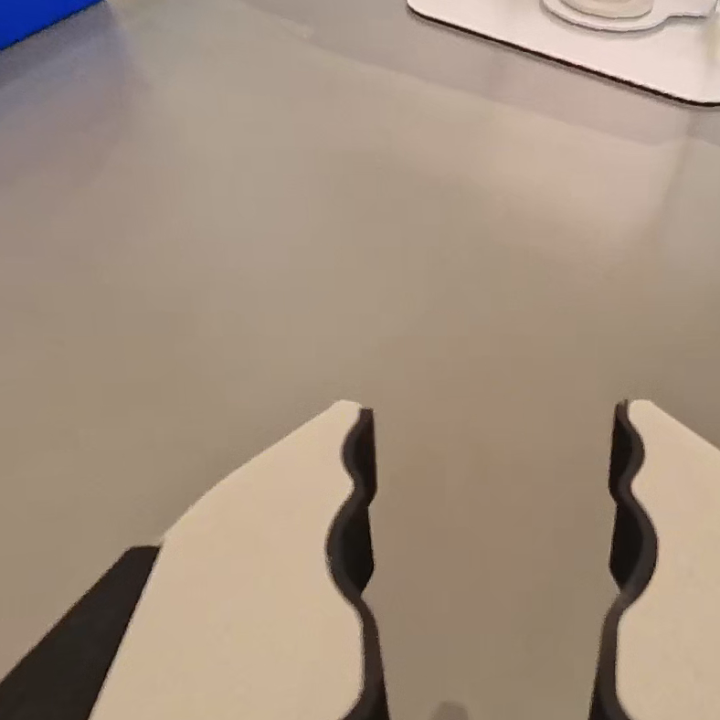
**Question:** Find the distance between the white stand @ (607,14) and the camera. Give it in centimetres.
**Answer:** 47.6

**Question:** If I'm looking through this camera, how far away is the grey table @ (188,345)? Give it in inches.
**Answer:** 11.7

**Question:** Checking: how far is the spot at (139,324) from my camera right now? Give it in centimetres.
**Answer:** 30.8

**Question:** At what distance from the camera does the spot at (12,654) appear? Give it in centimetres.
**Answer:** 21.3

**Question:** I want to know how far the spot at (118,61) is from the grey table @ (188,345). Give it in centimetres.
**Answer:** 23.5

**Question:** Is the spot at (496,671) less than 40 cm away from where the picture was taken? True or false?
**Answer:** True

